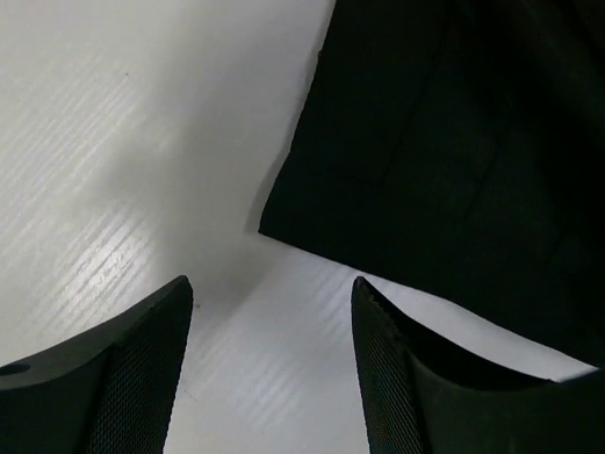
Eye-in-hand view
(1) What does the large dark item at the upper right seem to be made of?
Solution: It seems to be made of fabric.
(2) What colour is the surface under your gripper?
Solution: White or light grey
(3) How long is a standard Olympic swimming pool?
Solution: A standard Olympic swimming pool is 50 metres long.
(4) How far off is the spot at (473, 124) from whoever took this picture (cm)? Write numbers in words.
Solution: nineteen centimetres
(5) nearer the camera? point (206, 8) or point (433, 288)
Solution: point (206, 8)
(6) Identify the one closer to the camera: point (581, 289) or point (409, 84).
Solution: point (409, 84)
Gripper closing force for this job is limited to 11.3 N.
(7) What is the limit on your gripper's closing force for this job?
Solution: 11.3 N
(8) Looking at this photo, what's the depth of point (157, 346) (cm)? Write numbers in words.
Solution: eleven centimetres
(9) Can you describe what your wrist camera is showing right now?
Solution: My two dark gripper fingers are at the bottom of the view, over a pale, shiny surface with a piece of black cloth lying on it at the upper right.
